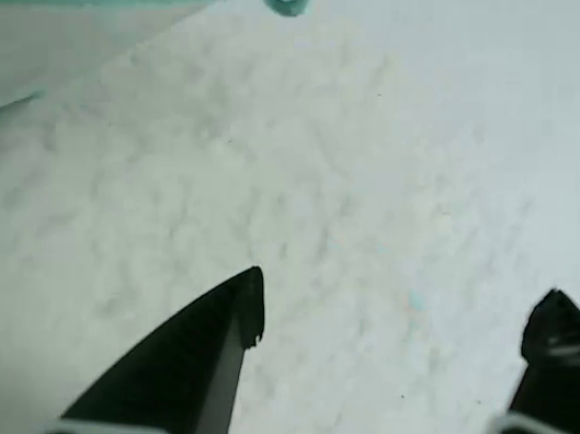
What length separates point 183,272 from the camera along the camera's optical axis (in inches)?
11.34

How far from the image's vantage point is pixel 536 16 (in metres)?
0.34

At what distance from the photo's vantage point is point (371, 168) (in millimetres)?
314

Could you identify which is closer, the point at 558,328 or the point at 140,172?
the point at 558,328

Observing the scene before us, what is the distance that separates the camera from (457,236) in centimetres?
32.0

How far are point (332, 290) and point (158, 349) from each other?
0.684ft

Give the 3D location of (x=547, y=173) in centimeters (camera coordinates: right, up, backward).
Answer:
(17.6, 3.0, -33.3)

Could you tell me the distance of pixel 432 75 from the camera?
326mm

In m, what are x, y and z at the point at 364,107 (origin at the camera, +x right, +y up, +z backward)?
(0.048, 0.071, -0.317)

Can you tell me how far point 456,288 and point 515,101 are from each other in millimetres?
135

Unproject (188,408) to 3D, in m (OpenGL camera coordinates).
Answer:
(-0.018, -0.033, -0.088)

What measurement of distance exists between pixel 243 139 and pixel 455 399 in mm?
209

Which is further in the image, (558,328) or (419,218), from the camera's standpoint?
(419,218)

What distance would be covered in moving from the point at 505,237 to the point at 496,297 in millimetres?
40

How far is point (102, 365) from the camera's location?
27.6 centimetres

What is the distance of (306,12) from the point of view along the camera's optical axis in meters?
0.32

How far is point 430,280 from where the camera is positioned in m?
0.31

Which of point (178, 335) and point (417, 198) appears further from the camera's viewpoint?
point (417, 198)

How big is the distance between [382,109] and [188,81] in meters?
0.12

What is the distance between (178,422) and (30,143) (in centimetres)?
24.7

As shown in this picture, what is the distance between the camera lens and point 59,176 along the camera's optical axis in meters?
0.28
